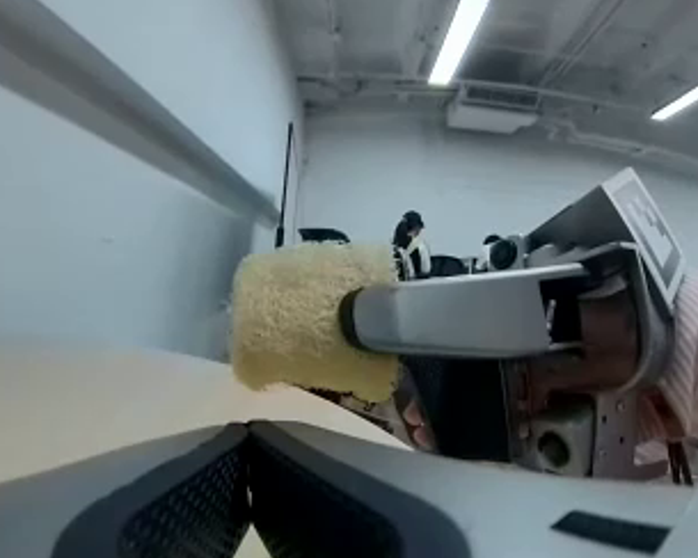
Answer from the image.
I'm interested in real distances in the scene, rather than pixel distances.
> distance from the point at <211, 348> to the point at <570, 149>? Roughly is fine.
4.6 metres
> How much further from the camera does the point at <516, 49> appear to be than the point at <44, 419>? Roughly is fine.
2.7 metres
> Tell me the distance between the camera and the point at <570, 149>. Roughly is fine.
4.0 metres
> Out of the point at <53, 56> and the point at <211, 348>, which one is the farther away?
the point at <211, 348>
